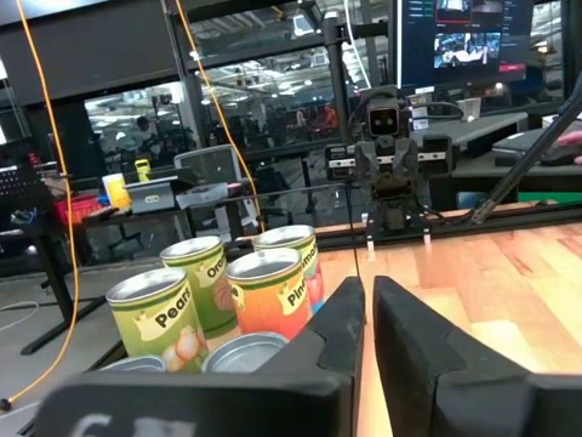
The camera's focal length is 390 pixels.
[request] Quick one: depth of point <245, 142>? Report lengths in metres.
[reply] 3.6m.
[request] how far is it point <172, 120> to point <52, 361>
Report lengths in metres.
[reply] 2.0m.
[request] For this image, determine the depth of point <177, 209>. Report lengths in metres.
[reply] 2.0m.
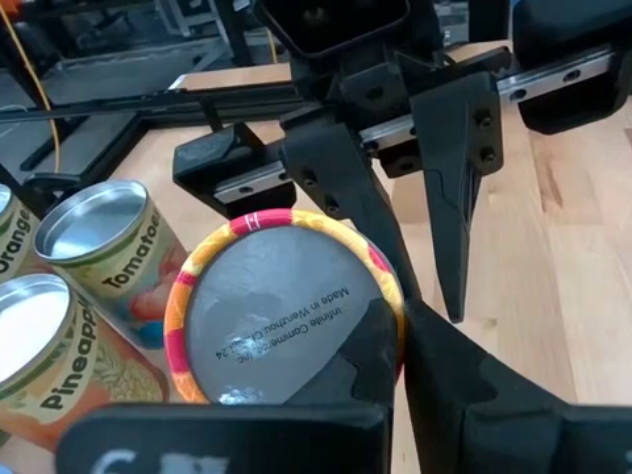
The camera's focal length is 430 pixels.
[request] Quick one: depth of point <273, 100>? Report lengths in metres.
[reply] 0.6m.
[request] how far is it point <179, 245> to point <145, 383>
Report lengths in metres.
[reply] 0.1m.
[request] For this image, determine the depth of point <594, 188>. Report lengths in metres.
[reply] 0.4m.
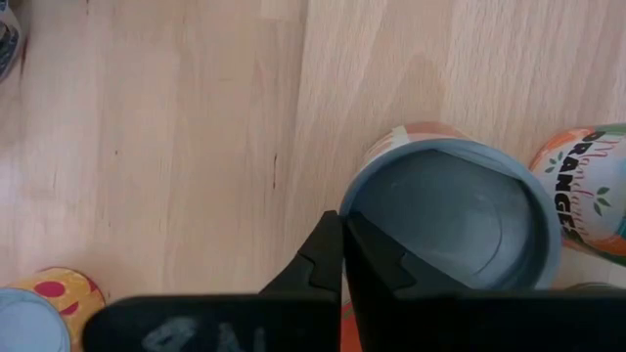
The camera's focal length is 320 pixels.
[request] Quick one: depth of point <100, 179>? Report lengths in metres.
[reply] 0.2m.
[request] how far is it point <529, 22> to point <575, 198>
Report lengths in metres.
[reply] 0.1m.
[request] For this image, determine the depth of point <206, 192>. Report lengths in metres.
[reply] 0.2m.
